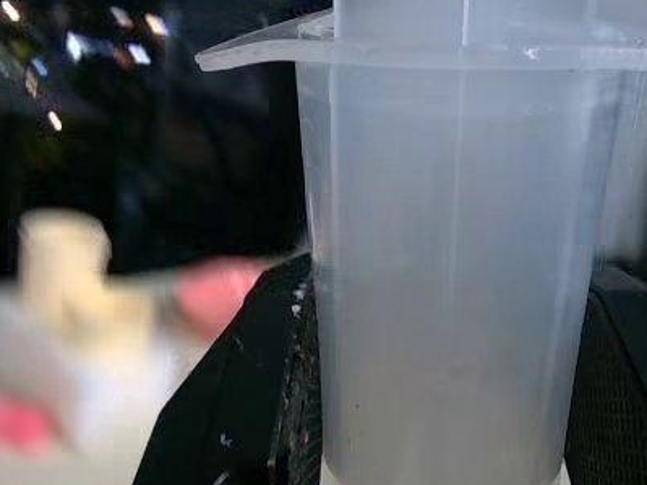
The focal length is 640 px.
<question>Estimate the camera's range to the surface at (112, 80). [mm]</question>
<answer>983 mm</answer>
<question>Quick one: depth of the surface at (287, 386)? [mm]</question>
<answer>69 mm</answer>
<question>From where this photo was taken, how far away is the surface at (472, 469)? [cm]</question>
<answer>8.0 cm</answer>
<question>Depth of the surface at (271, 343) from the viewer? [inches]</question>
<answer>2.9 in</answer>
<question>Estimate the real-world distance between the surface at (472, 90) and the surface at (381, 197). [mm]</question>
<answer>15 mm</answer>
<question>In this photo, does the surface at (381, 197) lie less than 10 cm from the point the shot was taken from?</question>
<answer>yes</answer>
